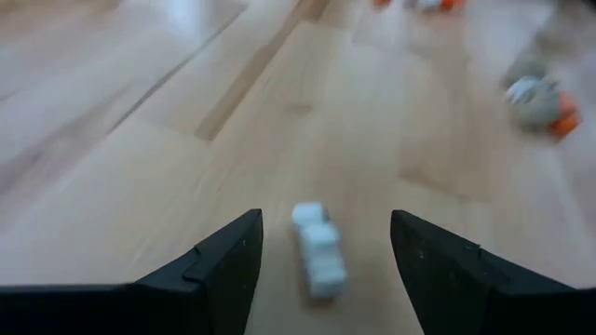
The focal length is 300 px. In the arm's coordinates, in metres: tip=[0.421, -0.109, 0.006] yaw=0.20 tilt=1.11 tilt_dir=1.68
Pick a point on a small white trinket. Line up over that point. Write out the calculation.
Small white trinket: at (317, 249)
Spot straight below the gripper: (328, 222)
Error right in the image ~ -0.005 m
Error up in the image ~ -0.011 m
Image right, in the arm's axes = (cos(yaw), sin(yaw)) = (cos(0.20), sin(0.20)) = (0.980, 0.199)
Image up, in the arm's axes = (-sin(yaw), cos(yaw)) = (-0.199, 0.980)
Move = error right * image right + error up * image up = -0.005 * (0.980, 0.199) + (-0.011) * (-0.199, 0.980) = (-0.003, -0.012) m
Target = tip + move = (0.421, -0.109) + (-0.003, -0.012) = (0.418, -0.121) m
Distance to move = sqrt((-0.003)**2 + (-0.012)**2) = 0.012 m
Lined up before the move (within 0.02 m)? 0.012 < 0.02, so yes
